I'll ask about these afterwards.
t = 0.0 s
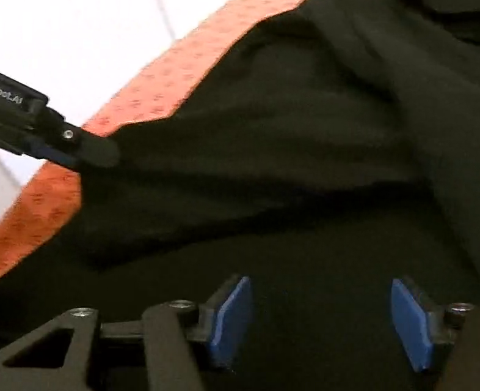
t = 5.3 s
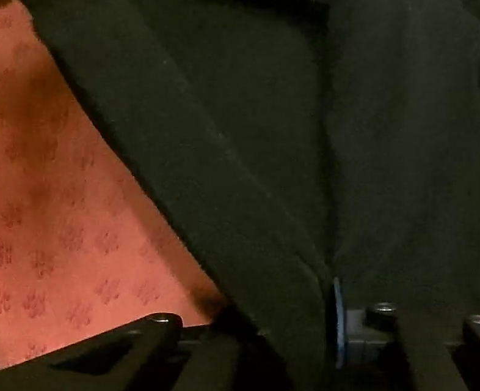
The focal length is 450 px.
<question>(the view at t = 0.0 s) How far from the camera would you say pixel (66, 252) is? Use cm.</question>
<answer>29.4</answer>
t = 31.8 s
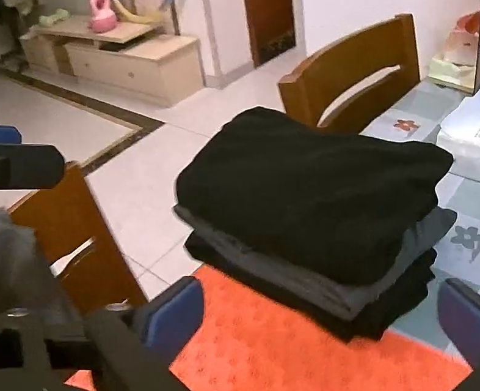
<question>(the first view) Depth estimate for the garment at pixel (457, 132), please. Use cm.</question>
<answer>23.7</answer>
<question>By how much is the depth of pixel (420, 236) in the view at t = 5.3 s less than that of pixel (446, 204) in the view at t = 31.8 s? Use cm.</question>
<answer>37.2</answer>
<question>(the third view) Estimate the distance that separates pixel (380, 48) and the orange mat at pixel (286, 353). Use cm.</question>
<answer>65.4</answer>
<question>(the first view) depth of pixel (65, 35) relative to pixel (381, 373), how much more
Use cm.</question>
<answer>123.6</answer>
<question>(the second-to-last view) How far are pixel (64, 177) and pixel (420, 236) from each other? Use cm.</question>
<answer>17.6</answer>
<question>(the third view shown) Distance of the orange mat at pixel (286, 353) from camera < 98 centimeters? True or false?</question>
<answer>true</answer>
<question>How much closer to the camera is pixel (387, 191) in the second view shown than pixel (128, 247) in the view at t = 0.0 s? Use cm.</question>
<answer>6.3</answer>
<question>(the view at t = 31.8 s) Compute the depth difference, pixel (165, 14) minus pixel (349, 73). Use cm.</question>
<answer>202.2</answer>
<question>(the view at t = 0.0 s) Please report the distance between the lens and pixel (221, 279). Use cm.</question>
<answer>25.5</answer>
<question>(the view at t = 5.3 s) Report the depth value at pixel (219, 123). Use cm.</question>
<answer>23.0</answer>
